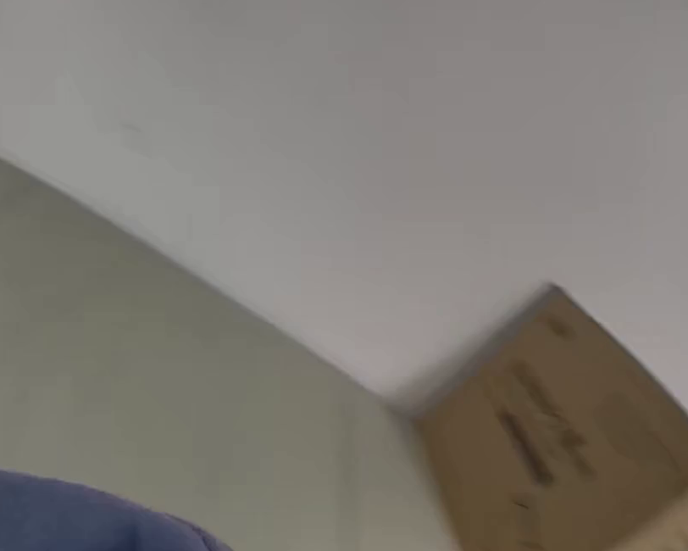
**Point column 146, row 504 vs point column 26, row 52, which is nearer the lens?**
point column 146, row 504

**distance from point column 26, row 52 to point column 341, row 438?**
900 mm

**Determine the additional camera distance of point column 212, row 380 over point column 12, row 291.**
171 mm

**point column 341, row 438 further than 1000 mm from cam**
no

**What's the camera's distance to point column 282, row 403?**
752 mm

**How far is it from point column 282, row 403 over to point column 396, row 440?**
358 mm

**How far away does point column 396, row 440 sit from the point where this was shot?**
997 mm

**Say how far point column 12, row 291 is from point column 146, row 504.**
311 mm

